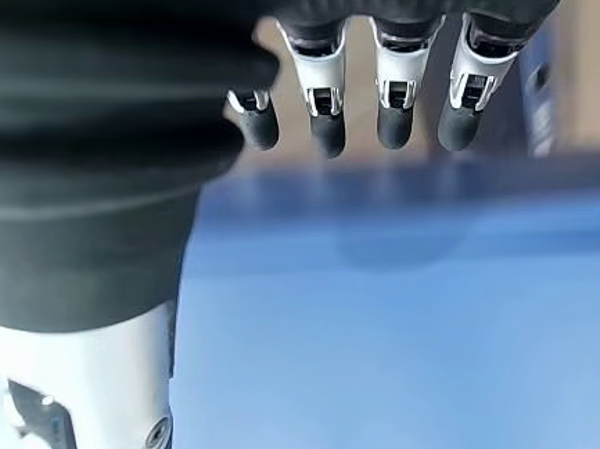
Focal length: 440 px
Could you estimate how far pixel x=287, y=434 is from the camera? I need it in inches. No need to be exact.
7
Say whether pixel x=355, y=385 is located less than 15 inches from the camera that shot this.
Yes.
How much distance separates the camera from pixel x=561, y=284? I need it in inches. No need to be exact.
4
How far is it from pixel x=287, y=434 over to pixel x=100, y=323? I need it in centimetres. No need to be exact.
14
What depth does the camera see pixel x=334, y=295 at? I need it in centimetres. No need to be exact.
13
